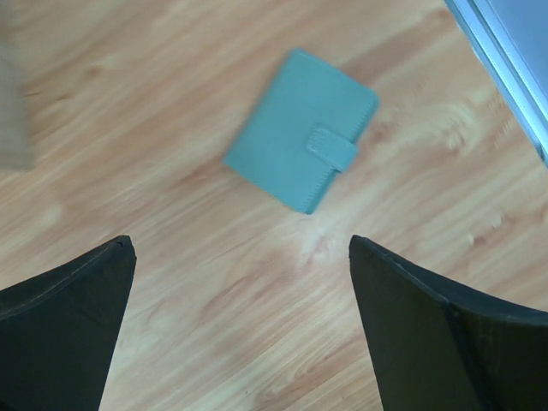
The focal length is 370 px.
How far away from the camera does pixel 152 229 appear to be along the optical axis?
28.4cm

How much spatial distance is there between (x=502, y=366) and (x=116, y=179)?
0.273m

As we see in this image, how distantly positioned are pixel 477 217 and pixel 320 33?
0.638 ft

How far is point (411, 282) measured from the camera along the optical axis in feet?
0.326

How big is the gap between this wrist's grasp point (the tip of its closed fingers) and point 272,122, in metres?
0.148

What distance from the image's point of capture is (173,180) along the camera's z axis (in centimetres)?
28.4

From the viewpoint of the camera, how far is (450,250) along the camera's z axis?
31.0 cm

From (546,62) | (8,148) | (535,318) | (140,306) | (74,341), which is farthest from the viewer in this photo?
(546,62)

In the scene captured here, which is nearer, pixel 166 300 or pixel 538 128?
pixel 166 300

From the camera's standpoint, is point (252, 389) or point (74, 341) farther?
point (252, 389)

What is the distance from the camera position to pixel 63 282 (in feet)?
0.306

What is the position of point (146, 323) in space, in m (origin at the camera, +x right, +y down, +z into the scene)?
(-0.102, 0.094, 0.286)

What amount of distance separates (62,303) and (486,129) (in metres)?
0.327

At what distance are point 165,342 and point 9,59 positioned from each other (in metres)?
0.247

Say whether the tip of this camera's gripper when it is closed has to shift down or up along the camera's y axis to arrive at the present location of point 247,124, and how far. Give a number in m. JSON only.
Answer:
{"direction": "up", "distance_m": 0.078}

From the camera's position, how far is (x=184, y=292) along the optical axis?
288 mm

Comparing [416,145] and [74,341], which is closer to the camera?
[74,341]

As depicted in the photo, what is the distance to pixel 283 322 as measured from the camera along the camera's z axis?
0.298 meters

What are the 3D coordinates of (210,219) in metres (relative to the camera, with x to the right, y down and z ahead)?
(-0.051, 0.011, 0.288)

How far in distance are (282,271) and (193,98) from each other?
0.155m

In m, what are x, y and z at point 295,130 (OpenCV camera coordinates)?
(0.015, -0.055, 0.274)

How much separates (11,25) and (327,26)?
0.245 metres

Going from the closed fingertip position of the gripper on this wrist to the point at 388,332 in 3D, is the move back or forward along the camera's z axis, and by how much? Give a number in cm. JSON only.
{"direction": "back", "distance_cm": 3.4}

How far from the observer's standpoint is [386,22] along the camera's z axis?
0.977 feet

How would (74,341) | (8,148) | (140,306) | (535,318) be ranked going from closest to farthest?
(535,318) < (74,341) < (8,148) < (140,306)

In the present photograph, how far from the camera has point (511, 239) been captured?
0.315m

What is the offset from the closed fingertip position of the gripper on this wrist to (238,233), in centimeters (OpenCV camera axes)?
(-1.5, 0.5, 14.2)
